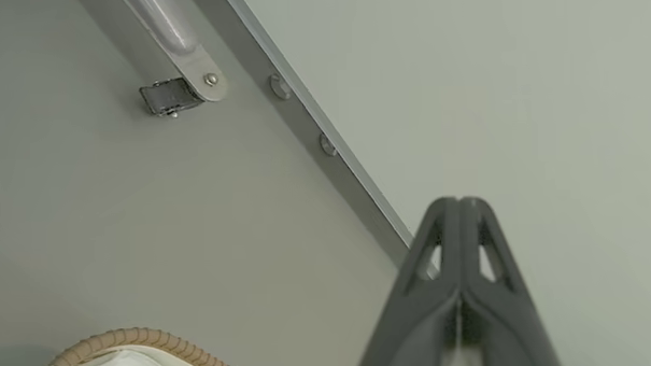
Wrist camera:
<question>Depth reading at point [524, 165]?
(A) 25.0 inches
(B) 16.6 inches
(C) 37.7 inches</question>
<answer>A</answer>
<question>Can you tell how far point [616, 140] is from the camera?
(A) 22.3 inches
(B) 10.1 inches
(C) 2.1 inches
(D) 4.6 inches</question>
<answer>A</answer>
<question>How far does the camera sit from point [594, 267]?
(A) 43.7 inches
(B) 27.0 inches</question>
<answer>B</answer>
<question>Which is further off, point [240, 276] or point [293, 174]?
(A) point [240, 276]
(B) point [293, 174]</question>
<answer>B</answer>
<question>depth of point [83, 120]
(A) 22.3 inches
(B) 42.5 inches</question>
<answer>A</answer>
<question>Roughly how far is point [240, 276] from point [616, 140] in the actual scene?
(A) 9.5 inches
(B) 35.6 inches
(C) 18.4 inches</question>
<answer>C</answer>
<question>Depth to point [196, 210], please.
(A) 40.6 inches
(B) 24.6 inches</question>
<answer>B</answer>
